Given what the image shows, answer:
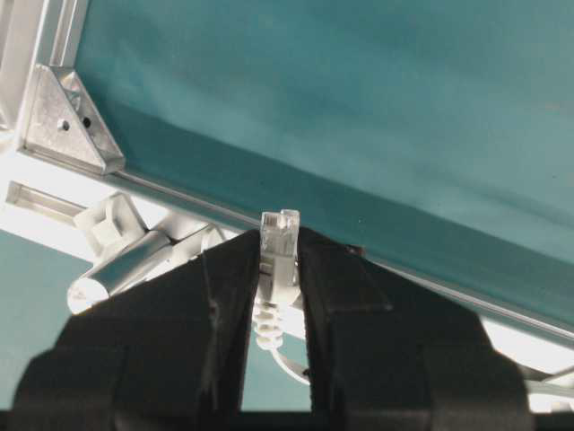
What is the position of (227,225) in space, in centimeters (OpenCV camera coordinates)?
(-1.9, 0.1, 19.5)

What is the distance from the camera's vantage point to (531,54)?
0.200m

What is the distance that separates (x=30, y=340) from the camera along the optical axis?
24.8 cm

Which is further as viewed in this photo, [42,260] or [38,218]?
[42,260]

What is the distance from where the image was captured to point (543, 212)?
0.688 ft

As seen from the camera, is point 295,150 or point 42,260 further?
point 42,260

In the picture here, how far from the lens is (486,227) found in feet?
0.699

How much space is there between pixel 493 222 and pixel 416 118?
47 mm

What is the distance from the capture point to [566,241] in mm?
211

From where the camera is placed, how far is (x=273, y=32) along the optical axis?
0.209 m

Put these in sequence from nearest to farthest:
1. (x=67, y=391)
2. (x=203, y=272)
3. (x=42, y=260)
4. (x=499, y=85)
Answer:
1. (x=67, y=391)
2. (x=203, y=272)
3. (x=499, y=85)
4. (x=42, y=260)

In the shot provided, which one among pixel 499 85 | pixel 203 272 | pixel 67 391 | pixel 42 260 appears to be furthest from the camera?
pixel 42 260

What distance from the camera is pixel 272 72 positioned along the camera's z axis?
21.2cm

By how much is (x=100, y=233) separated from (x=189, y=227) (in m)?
0.030

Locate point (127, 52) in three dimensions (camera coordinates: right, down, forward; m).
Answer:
(-0.058, -0.064, 0.217)

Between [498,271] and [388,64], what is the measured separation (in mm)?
86

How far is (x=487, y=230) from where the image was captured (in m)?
0.213

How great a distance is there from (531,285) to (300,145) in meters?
0.100

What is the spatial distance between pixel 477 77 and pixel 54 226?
0.513 feet

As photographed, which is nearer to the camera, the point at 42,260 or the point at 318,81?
the point at 318,81

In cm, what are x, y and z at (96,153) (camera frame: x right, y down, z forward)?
(-6.4, -2.4, 20.0)

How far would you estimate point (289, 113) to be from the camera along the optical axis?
0.214 m

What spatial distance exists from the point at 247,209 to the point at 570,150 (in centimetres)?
11.8
